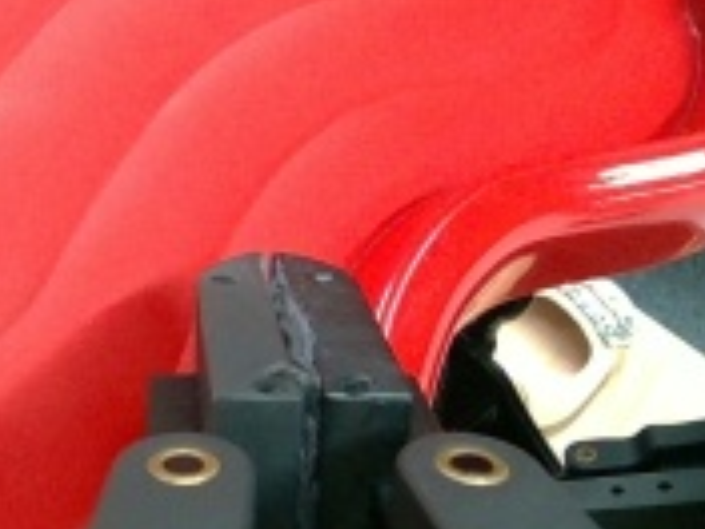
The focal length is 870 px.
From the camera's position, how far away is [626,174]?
0.152 meters

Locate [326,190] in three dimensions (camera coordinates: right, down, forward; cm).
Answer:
(-0.4, -1.1, 13.3)

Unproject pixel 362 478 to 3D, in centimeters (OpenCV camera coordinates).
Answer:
(0.1, 2.0, 8.1)

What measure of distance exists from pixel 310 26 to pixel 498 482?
0.088 m

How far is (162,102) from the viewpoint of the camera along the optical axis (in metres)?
0.118

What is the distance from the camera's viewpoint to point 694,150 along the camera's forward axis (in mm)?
160

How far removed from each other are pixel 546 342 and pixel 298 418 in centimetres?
45.7

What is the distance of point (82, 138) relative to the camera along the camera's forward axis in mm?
109

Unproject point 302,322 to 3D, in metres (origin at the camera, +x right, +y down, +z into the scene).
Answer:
(-0.005, 0.006, 0.091)

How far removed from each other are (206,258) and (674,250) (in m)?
0.097

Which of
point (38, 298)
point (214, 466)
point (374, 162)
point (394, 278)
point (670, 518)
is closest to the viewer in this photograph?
point (214, 466)

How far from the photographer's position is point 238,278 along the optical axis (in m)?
0.098

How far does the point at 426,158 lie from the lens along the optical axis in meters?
0.148

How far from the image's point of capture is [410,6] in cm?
15.5

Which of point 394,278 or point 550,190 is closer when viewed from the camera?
point 394,278

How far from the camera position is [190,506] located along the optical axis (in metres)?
0.065

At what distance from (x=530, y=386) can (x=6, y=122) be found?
1.358 ft

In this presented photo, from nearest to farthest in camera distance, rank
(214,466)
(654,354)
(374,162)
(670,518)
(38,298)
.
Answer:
(214,466) < (38,298) < (374,162) < (670,518) < (654,354)

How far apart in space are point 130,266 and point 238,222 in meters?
0.019

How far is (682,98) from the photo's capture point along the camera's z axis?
0.648ft

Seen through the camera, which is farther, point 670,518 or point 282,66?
point 670,518

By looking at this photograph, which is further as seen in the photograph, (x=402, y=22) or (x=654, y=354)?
(x=654, y=354)
